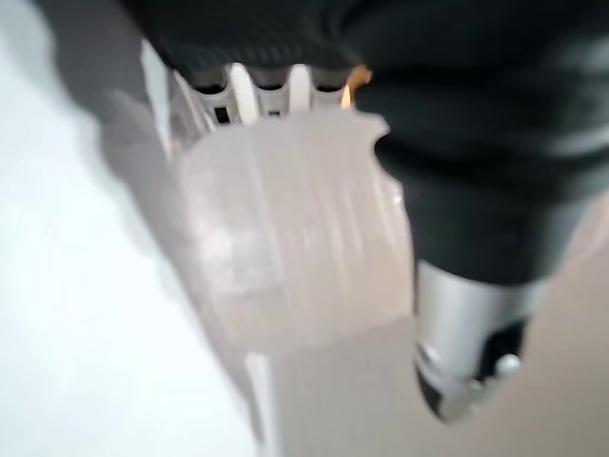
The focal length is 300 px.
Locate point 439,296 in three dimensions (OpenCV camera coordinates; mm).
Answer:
(31, 12, 71)

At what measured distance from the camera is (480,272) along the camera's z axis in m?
0.063

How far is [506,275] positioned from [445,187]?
0.023 meters

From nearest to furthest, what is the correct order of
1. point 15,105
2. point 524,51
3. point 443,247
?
point 524,51 < point 443,247 < point 15,105

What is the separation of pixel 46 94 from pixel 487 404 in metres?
0.257

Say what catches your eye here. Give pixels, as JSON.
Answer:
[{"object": "clear plastic bottle", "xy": [285, 238]}]

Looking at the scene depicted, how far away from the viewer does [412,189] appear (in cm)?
6.2

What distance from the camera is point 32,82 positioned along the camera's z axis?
10.9 cm

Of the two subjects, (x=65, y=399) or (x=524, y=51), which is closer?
(x=524, y=51)

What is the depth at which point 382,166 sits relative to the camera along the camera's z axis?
6.9cm

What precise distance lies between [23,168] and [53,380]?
0.088m

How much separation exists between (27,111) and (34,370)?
104mm

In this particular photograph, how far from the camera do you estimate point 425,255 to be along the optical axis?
7.0cm

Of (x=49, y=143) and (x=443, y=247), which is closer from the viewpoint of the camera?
(x=443, y=247)

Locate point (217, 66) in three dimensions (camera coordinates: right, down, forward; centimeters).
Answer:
(-2.8, -5.3, 8.8)

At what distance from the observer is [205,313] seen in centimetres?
14.0

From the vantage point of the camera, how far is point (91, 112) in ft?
0.381

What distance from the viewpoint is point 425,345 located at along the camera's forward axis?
8.2cm
